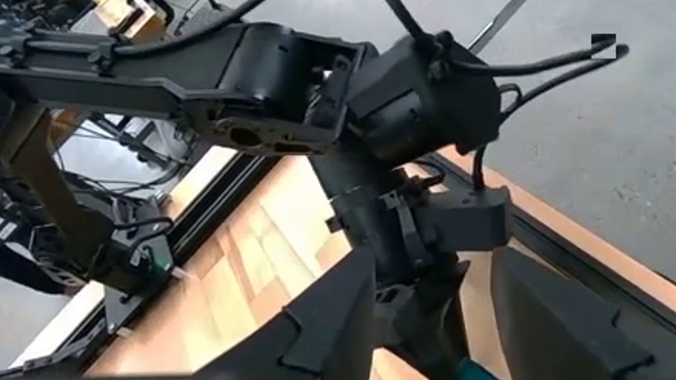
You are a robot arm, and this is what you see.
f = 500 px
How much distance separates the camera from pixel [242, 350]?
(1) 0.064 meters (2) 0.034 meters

1

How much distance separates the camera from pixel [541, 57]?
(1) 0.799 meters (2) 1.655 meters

2

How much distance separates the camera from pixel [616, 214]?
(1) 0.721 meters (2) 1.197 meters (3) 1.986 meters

2

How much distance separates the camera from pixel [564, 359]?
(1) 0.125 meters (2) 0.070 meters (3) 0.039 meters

2

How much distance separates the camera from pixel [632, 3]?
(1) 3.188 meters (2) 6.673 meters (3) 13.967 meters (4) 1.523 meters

4

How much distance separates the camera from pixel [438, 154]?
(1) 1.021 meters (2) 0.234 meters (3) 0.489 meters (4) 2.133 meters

3

